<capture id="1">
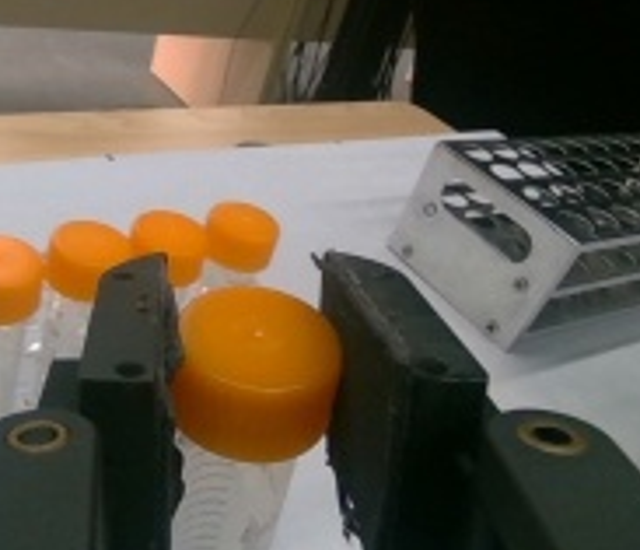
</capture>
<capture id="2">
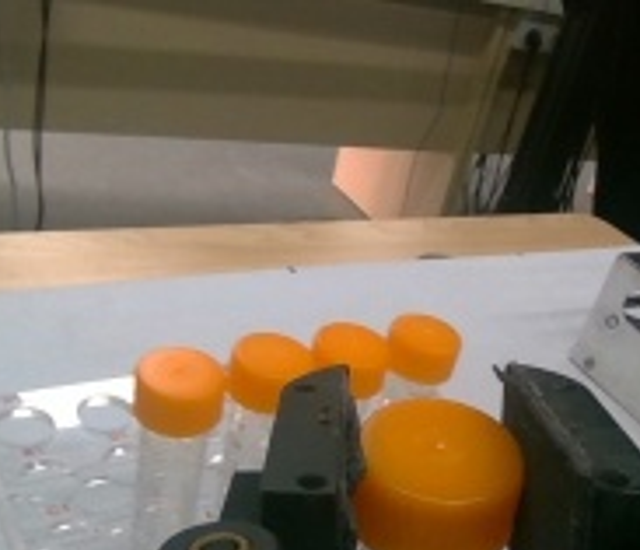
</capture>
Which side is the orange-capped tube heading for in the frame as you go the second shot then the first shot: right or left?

left

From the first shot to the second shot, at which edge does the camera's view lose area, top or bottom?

bottom

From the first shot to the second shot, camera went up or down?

up

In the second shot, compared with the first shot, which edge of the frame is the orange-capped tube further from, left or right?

left

